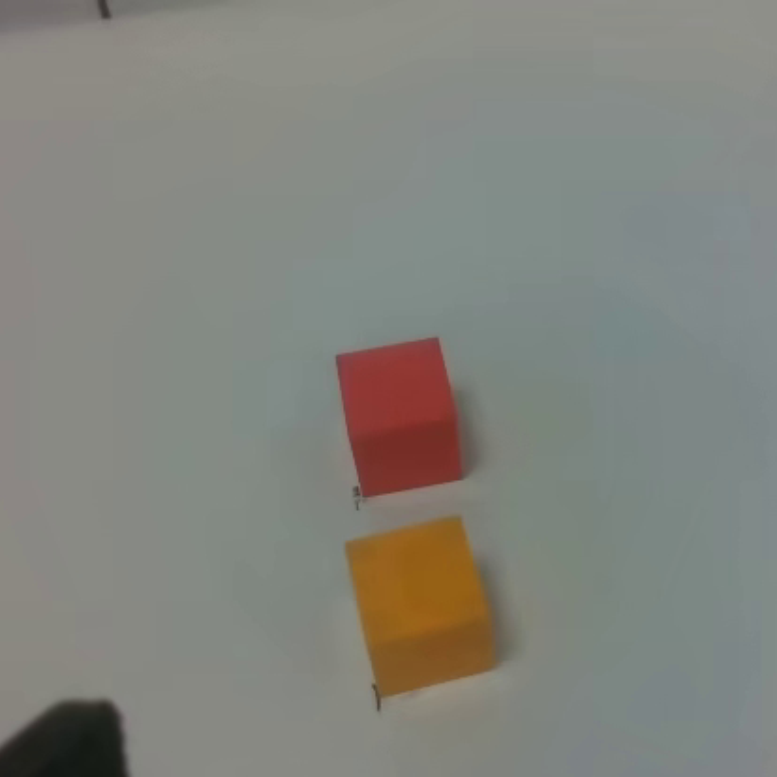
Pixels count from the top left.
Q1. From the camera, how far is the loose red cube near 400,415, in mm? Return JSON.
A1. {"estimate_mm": 416}

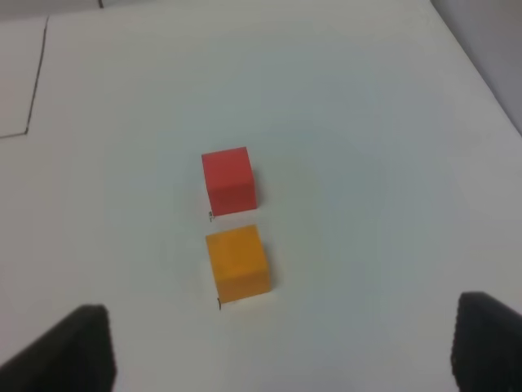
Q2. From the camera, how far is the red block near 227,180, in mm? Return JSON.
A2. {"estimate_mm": 416}

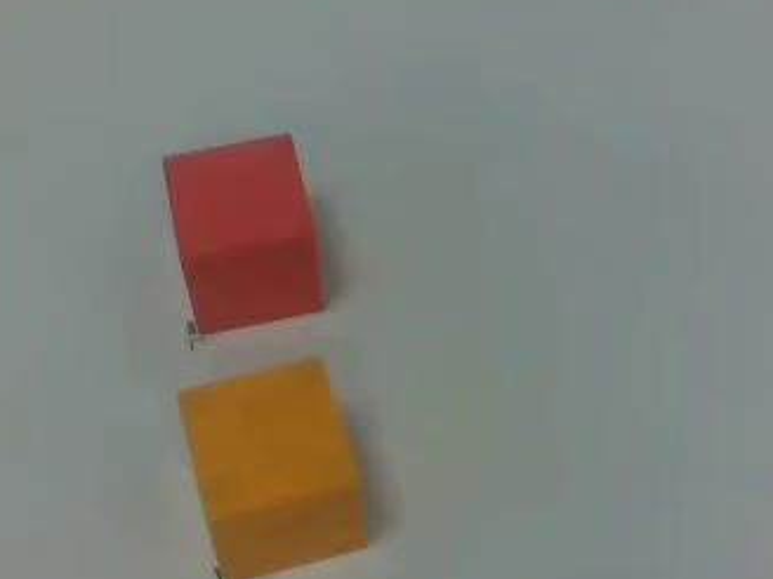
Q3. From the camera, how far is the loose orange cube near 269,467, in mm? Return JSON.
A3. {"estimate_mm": 372}

